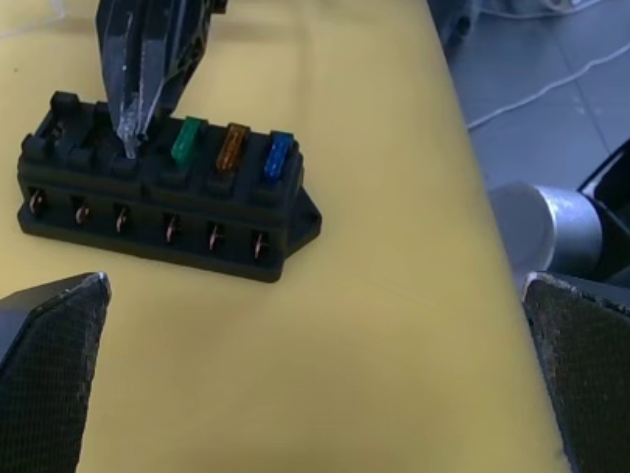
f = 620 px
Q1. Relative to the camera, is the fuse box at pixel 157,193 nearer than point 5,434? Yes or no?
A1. no

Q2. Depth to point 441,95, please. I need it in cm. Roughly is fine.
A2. The camera is 27 cm from point 441,95.

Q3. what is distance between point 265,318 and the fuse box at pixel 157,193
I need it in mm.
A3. Roughly 52 mm.

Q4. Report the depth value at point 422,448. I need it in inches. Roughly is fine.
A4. Estimated at 7 in.

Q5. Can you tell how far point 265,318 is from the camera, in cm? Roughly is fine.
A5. The depth is 20 cm.

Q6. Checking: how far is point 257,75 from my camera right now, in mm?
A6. That's 271 mm.

